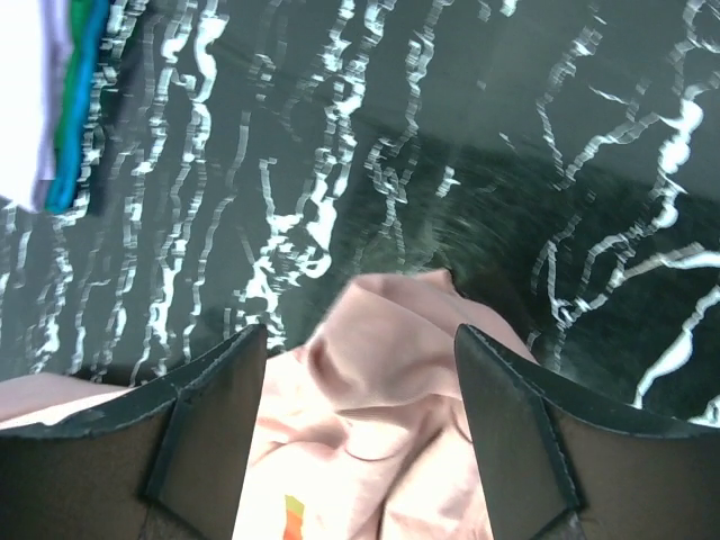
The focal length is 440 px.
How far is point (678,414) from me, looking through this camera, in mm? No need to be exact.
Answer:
Roughly 188 mm
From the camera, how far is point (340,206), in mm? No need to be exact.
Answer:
Roughly 273 mm
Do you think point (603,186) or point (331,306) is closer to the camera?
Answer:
Point (603,186)
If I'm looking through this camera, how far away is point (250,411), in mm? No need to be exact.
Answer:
Roughly 125 mm
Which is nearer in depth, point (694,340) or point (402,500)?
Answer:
Point (694,340)
